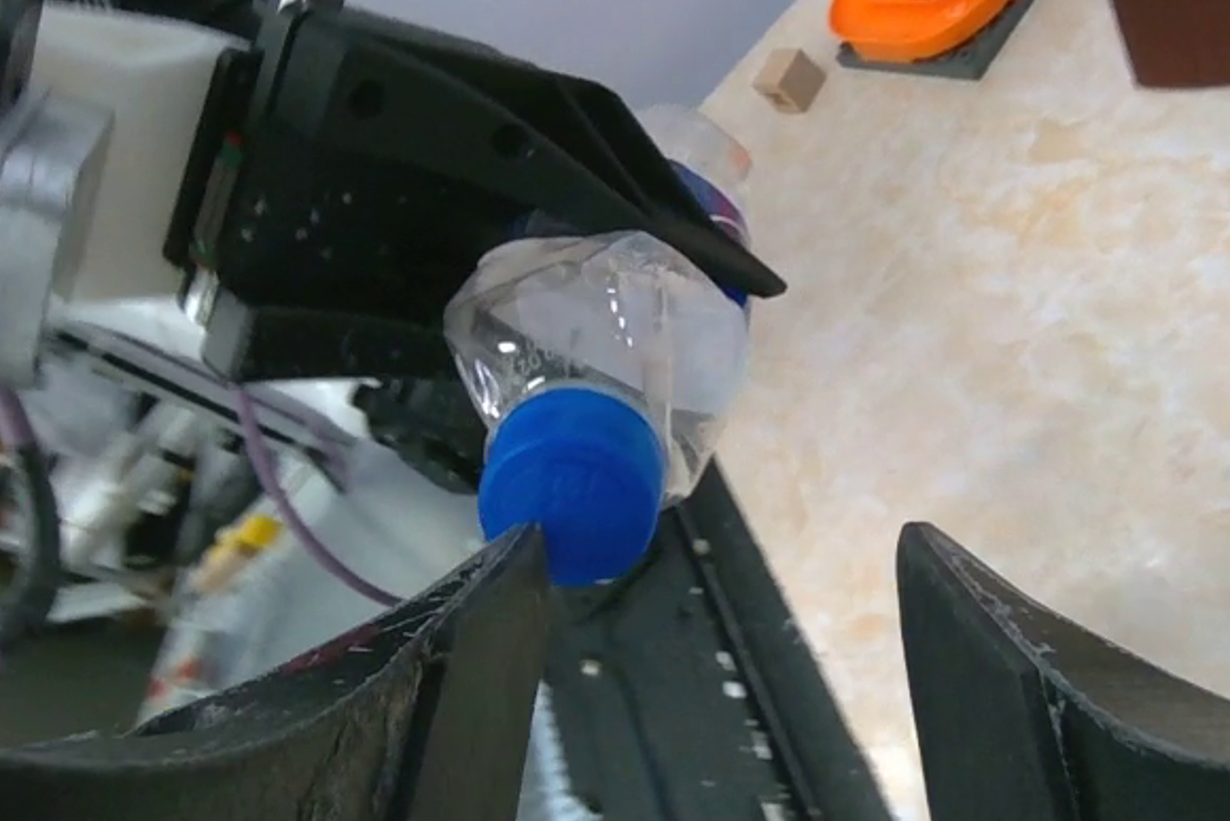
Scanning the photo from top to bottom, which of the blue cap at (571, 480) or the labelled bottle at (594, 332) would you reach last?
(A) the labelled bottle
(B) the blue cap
B
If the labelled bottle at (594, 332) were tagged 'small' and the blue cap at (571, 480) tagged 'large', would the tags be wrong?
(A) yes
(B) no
A
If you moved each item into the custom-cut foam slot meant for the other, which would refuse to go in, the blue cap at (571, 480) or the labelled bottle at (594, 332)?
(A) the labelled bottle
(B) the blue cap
A
